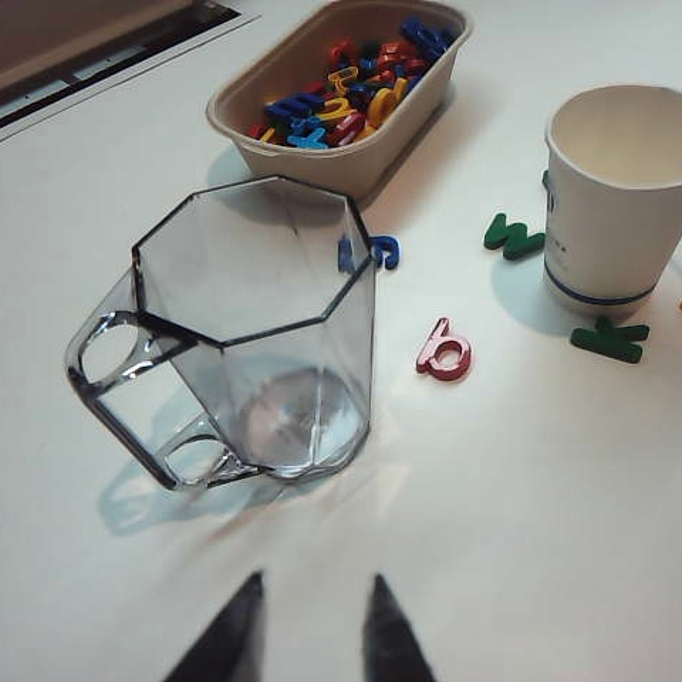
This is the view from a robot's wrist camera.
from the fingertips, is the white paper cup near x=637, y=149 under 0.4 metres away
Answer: Yes.
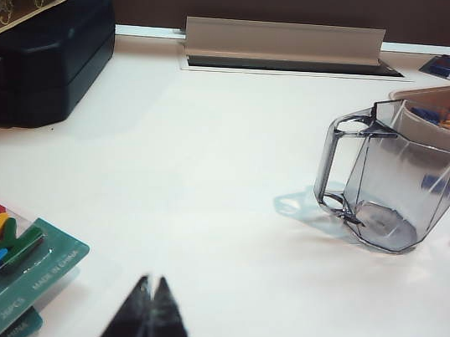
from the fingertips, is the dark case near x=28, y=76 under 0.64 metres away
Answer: Yes.
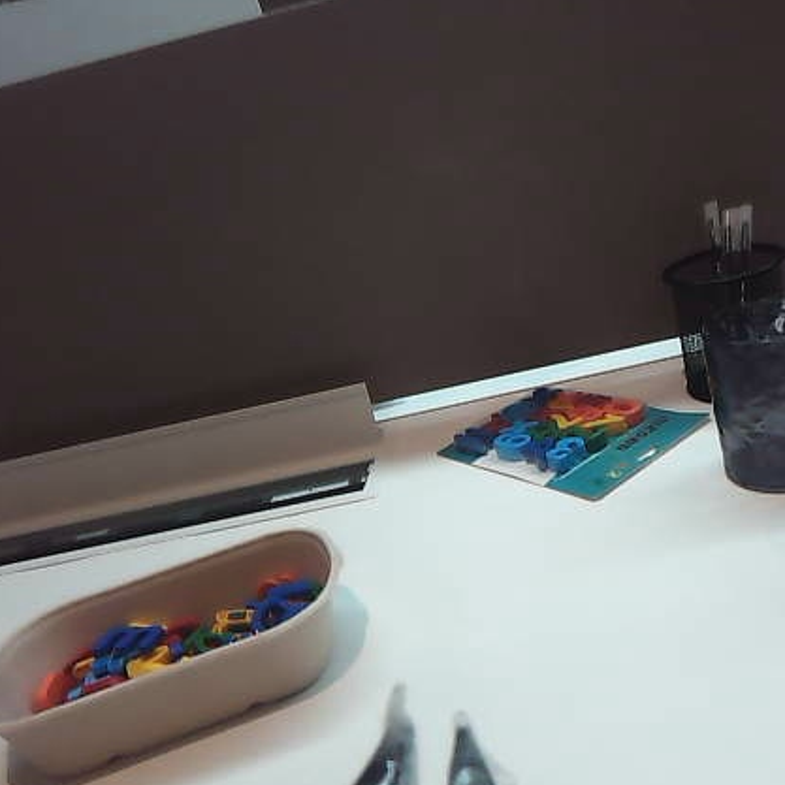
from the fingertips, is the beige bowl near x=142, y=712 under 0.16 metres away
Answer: No.
